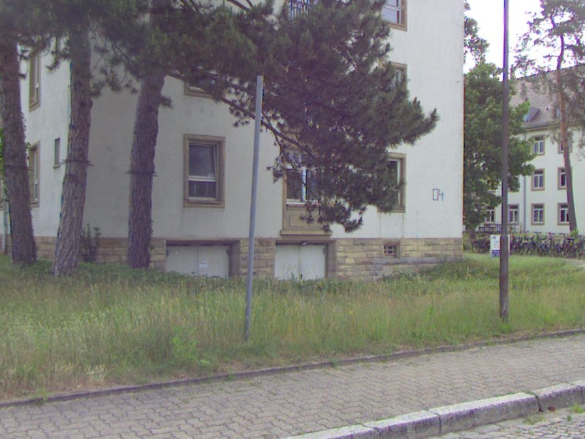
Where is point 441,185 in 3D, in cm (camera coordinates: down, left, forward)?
(-134, -614, 2762)

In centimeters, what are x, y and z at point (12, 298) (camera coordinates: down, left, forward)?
(106, 394, 872)

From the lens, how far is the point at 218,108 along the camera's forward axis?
2115 centimetres

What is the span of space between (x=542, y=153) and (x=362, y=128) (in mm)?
61181

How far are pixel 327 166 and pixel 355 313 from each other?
7590 mm

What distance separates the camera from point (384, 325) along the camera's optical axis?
8126 mm

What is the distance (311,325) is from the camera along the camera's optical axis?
306 inches

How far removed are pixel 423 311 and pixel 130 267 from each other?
7259mm

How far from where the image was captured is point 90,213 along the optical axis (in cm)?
1857

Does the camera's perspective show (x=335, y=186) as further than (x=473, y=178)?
No

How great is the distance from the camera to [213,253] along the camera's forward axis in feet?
70.6

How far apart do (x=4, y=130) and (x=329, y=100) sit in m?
7.65

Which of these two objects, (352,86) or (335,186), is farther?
(335,186)

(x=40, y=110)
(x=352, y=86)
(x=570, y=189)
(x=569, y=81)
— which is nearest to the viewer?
(x=352, y=86)

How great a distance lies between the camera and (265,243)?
877 inches

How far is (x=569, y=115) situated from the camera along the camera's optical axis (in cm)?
5846

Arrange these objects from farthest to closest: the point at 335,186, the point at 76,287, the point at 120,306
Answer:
the point at 335,186 > the point at 76,287 > the point at 120,306

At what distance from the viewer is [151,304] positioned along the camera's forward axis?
7059 mm

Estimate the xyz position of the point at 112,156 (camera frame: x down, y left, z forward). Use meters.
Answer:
(-1.82, 5.45, 18.98)

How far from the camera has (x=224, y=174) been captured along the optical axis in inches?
837

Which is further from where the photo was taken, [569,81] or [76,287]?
[569,81]

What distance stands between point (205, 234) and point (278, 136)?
4.58 m

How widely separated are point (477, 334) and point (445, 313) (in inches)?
26.3
